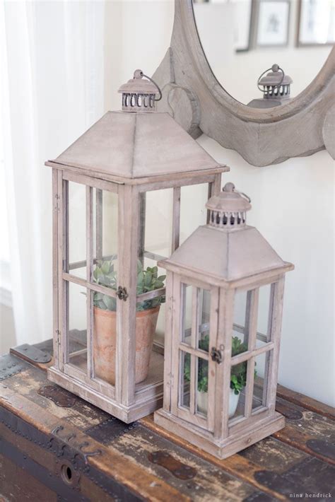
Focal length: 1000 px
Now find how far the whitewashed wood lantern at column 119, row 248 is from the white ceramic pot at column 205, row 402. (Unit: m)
Measured point to point, the white ceramic pot at column 205, row 402 and the whitewashed wood lantern at column 119, row 248 are 0.306 m apart.
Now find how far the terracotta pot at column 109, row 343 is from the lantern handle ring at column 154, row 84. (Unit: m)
Measured point to point, the lantern handle ring at column 154, row 84 and the terracotta pot at column 109, row 343 are 0.477 m apart.
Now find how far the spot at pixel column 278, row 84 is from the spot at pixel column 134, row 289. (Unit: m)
Measured point to point, the spot at pixel column 134, row 289 and the spot at pixel column 278, row 84 are 0.478 m apart.
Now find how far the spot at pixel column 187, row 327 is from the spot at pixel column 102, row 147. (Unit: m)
Measured point to point, the spot at pixel column 102, row 147 and the spot at pixel column 187, row 327 are 0.350 m apart.
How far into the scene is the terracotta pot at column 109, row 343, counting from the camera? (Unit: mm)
From the viewpoint of this photo, the terracotta pot at column 109, row 343 is 1827 mm away.
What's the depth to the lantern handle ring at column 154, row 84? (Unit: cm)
From the viewpoint of this photo, the lantern handle ring at column 154, row 84 is 181.0 cm away.
